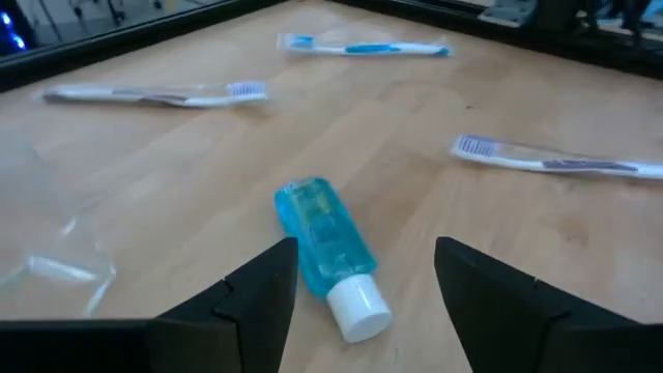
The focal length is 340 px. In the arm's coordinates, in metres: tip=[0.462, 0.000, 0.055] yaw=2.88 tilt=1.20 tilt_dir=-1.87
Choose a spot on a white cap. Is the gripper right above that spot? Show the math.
White cap: pixel (359, 309)
Going straight down, the gripper lands at: (350, 311)
Offset right in the picture ≈ 0.004 m
Offset up in the picture ≈ 0.001 m
Picture right, in the arm's axes = (cos(yaw), sin(yaw)) = (cos(2.88), sin(2.88)) = (-0.966, 0.259)
Picture up, in the arm's axes = (-sin(yaw), cos(yaw)) = (-0.259, -0.966)
Move = offset right × picture right + offset up × picture up = 0.004 × (-0.966, 0.259) + 0.001 × (-0.259, -0.966) = (-0.004, 0.000) m
New position = tip + move = (0.462, 0.000) + (-0.004, 0.000) = (0.458, 0.000) m
Distance to move = √((-0.004)² + 0.000²) = 0.004 m
Lined up (within 0.02 m)? 0.004 < 0.02, so yes
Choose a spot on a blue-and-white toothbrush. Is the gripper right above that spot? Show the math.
Blue-and-white toothbrush: pixel (295, 42)
Going straight down, the gripper lands at: (350, 311)
Offset right in the picture ≈ -0.049 m
Offset up in the picture ≈ 0.310 m
Picture right, in the arm's axes = (cos(yaw), sin(yaw)) = (cos(2.88), sin(2.88)) = (-0.966, 0.259)
Picture up, in the arm's axes = (-sin(yaw), cos(yaw)) = (-0.259, -0.966)
Move = offset right × picture right + offset up × picture up = -0.049 × (-0.966, 0.259) + 0.310 × (-0.259, -0.966) = (-0.033, -0.312) m
New position = tip + move = (0.462, 0.000) + (-0.033, -0.312) = (0.429, -0.312) m
Distance to move = √((-0.033)² + (-0.312)²) = 0.314 m
Lined up (within 0.02 m)? 0.314 ≥ 0.02, so no
